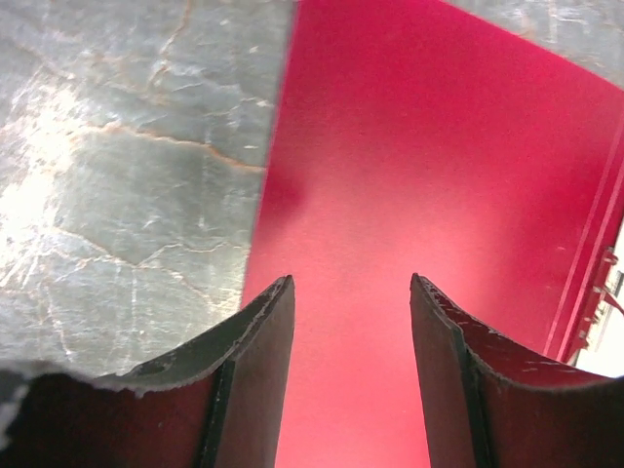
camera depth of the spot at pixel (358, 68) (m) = 0.199
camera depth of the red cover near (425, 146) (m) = 0.221
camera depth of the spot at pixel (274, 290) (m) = 0.132
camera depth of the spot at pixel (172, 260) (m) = 0.194
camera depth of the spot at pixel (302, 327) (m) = 0.226
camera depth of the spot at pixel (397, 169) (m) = 0.219
